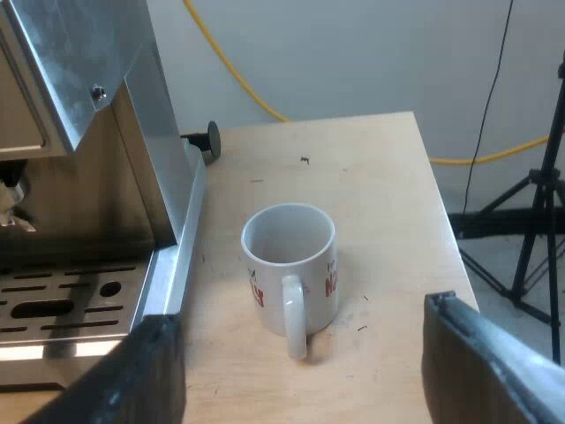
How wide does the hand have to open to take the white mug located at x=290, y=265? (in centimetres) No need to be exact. I'd estimate 8 centimetres.
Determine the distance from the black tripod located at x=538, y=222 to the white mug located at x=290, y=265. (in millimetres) 1024 millimetres or so.
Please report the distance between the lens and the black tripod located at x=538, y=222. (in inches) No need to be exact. Depth: 50 inches.
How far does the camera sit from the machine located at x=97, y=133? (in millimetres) About 452 millimetres.
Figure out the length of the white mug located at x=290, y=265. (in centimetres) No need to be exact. That's around 14 centimetres.
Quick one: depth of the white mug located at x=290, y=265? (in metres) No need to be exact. I'd say 0.43 metres.
